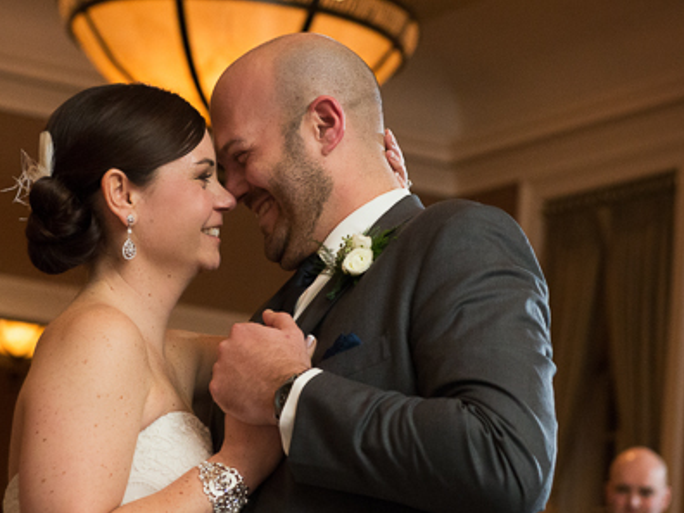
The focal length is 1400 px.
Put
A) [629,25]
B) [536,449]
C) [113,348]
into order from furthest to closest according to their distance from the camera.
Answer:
[629,25] > [113,348] > [536,449]

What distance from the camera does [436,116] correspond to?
9046 mm

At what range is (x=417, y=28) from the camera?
5254mm

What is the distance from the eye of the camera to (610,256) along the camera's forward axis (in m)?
8.06

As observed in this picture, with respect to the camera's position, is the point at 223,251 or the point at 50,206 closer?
the point at 50,206

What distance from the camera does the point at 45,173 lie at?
7.80 ft

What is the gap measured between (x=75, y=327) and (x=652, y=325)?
593cm

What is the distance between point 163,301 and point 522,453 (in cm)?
88

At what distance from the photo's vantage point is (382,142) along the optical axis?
2.40 m

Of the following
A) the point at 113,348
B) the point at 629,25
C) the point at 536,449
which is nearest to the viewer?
the point at 536,449

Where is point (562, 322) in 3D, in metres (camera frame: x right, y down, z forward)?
(1.30, 0.39, 8.31)

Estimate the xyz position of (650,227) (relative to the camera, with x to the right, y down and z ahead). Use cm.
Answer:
(171, -16, 785)

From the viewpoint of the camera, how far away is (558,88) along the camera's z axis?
27.3 feet

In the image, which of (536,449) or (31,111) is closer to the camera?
(536,449)

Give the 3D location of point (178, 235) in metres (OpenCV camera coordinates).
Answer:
(-0.28, -0.04, 2.40)

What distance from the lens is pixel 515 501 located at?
176 cm

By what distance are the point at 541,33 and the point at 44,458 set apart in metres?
6.55

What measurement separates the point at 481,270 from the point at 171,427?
669 mm

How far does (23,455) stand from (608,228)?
6.35 m

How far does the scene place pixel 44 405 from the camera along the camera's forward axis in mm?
2114

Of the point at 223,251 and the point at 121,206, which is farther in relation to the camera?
the point at 223,251

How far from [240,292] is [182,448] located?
608 centimetres

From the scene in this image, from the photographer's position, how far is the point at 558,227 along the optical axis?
8426mm
